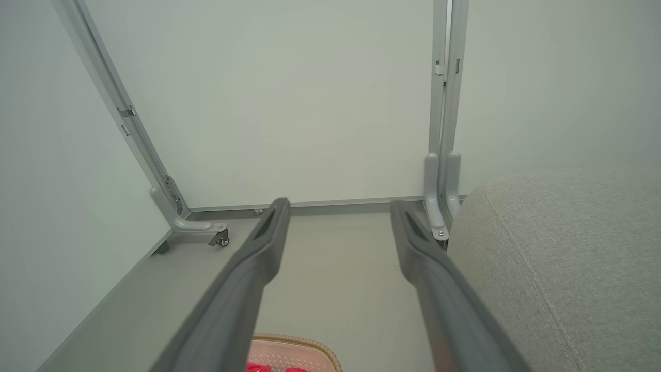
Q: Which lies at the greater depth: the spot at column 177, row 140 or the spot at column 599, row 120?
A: spot at column 177, row 140
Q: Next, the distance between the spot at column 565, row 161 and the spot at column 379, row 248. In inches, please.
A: 24.1
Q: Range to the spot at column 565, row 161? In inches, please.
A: 28.7
